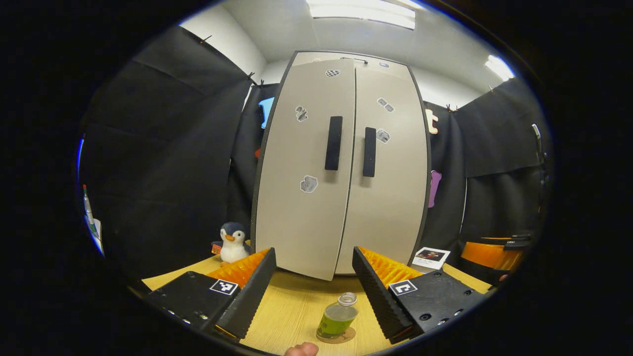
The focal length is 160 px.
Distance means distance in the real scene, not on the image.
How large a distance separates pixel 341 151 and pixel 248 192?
924 millimetres

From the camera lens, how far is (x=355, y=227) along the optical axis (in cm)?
36.2

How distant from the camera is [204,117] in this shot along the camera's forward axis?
0.748 metres

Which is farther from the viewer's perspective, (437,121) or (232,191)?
(232,191)

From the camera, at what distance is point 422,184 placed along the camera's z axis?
14.42 inches

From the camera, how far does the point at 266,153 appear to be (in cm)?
42.2

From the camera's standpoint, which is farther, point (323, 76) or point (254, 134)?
point (254, 134)

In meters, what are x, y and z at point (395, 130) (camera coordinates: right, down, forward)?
(0.219, -0.154, 0.373)

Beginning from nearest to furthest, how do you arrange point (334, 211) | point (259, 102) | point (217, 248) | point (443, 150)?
point (334, 211) < point (217, 248) < point (443, 150) < point (259, 102)

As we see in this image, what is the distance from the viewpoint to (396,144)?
372 mm

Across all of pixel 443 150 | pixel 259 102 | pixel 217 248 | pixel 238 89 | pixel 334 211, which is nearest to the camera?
pixel 334 211

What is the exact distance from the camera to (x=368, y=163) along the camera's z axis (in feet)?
1.188

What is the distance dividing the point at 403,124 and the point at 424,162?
0.446 feet

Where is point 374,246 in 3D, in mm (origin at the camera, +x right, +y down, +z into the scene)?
(152, 198, 360)

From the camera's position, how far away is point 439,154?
0.752 metres

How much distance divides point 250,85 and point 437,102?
5.563ft

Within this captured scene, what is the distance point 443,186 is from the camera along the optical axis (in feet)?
2.375

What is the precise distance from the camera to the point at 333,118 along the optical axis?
1.228ft

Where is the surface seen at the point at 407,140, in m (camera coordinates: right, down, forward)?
(0.253, -0.124, 0.372)

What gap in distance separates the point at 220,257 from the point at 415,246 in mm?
803

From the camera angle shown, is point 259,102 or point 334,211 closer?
point 334,211

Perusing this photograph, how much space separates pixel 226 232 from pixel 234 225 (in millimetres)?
47

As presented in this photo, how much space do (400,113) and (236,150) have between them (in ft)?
3.646
